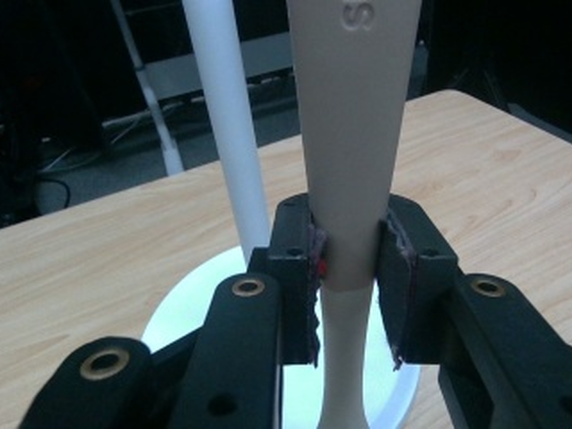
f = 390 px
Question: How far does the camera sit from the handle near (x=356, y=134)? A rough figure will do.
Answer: 0.07 meters

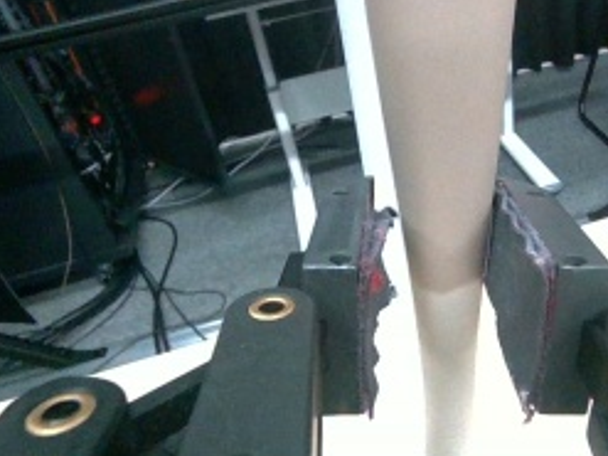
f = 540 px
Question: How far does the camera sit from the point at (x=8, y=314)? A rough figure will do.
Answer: 1.29 meters

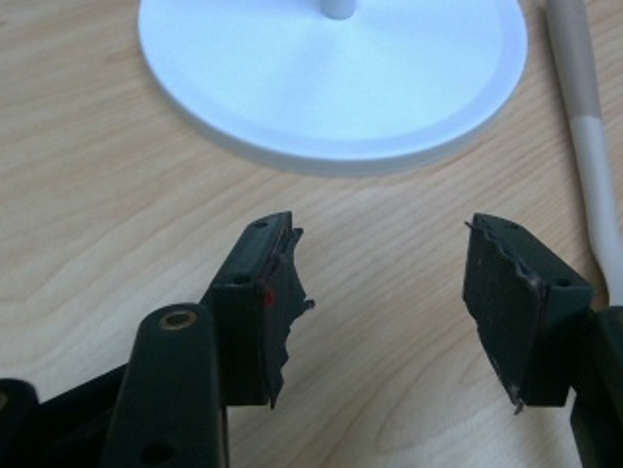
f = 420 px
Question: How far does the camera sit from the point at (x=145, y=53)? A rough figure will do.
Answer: 0.21 meters

